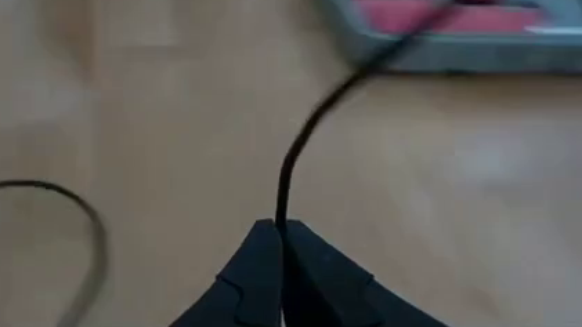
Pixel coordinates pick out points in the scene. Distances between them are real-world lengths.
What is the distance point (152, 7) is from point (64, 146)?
4.52 inches

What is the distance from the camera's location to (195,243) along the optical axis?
156mm

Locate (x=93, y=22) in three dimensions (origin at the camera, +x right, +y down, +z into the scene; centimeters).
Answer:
(-10.7, -7.7, 23.2)

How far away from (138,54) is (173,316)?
0.454ft

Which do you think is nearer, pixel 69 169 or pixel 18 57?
pixel 69 169

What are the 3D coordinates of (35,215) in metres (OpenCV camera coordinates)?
(-0.091, 0.019, 0.150)

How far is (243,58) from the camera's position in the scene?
234mm

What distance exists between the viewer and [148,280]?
144 mm

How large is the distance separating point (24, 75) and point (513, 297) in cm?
22.3

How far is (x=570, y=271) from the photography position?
0.594ft

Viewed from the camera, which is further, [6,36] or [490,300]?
[6,36]

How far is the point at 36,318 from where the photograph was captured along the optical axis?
5.04 inches

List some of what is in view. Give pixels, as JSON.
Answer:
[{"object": "thin black cord", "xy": [286, 167]}]

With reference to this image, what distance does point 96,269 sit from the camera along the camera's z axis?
14.2cm

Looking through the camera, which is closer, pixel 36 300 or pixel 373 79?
pixel 36 300

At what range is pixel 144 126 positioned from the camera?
188 millimetres

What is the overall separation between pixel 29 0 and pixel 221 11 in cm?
10.9

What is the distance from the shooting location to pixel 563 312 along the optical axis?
6.62 inches
